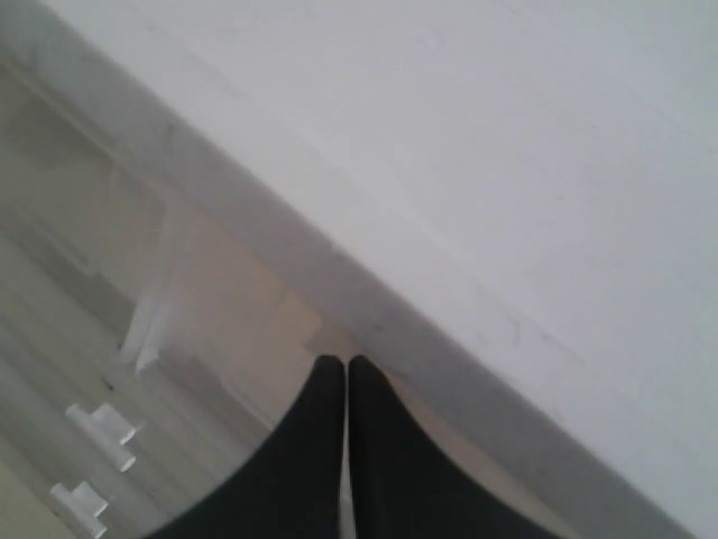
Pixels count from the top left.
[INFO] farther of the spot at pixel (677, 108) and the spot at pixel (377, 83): the spot at pixel (677, 108)
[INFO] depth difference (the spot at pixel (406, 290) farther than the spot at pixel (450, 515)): 3 centimetres
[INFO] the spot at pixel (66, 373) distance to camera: 18 centimetres
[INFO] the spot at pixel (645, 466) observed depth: 9 centimetres
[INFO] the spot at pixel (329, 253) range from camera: 10 centimetres
